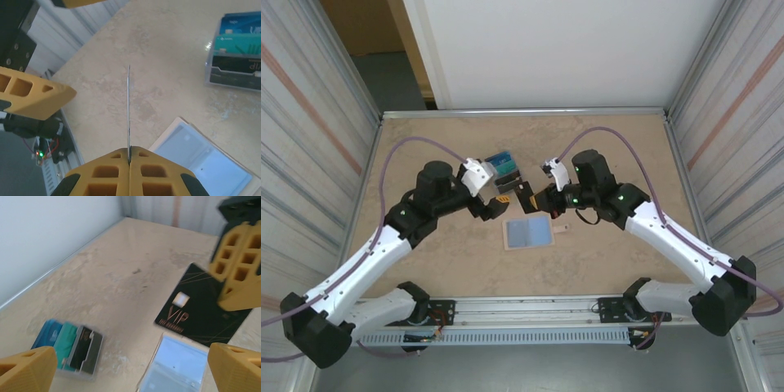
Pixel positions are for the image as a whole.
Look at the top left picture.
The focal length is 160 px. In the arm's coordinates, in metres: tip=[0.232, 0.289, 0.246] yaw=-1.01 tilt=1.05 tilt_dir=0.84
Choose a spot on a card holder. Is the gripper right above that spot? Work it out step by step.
Card holder: at (204, 156)
Going straight down, the gripper lands at: (191, 177)
Gap right in the image ≈ 0.027 m
Gap up in the image ≈ 0.032 m
Image right, in the arm's axes = (cos(yaw), sin(yaw)) = (cos(-1.01), sin(-1.01)) = (0.532, -0.847)
Image up, in the arm's axes = (-sin(yaw), cos(yaw)) = (0.847, 0.532)
Move = gap right × image right + gap up × image up = 0.027 × (0.532, -0.847) + 0.032 × (0.847, 0.532) = (0.041, -0.006) m
Goal = tip + move = (0.232, 0.289) + (0.041, -0.006) = (0.273, 0.283) m
Distance to move = √(0.041² + (-0.006)²) = 0.041 m
Lined up (within 0.02 m)? 0.041 ≥ 0.02, so no
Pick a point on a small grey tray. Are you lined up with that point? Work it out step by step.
Small grey tray: at (238, 50)
Going straight down, the gripper lands at: (191, 177)
Gap right in the image ≈ 0.126 m
Gap up in the image ≈ 0.200 m
Image right, in the arm's axes = (cos(yaw), sin(yaw)) = (cos(-1.01), sin(-1.01)) = (0.532, -0.847)
Image up, in the arm's axes = (-sin(yaw), cos(yaw)) = (0.847, 0.532)
Move = gap right × image right + gap up × image up = 0.126 × (0.532, -0.847) + 0.200 × (0.847, 0.532) = (0.236, 0.000) m
Goal = tip + move = (0.232, 0.289) + (0.236, 0.000) = (0.468, 0.289) m
Distance to move = √(0.236² + 0.000²) = 0.236 m
Lined up (within 0.02 m)? 0.236 ≥ 0.02, so no
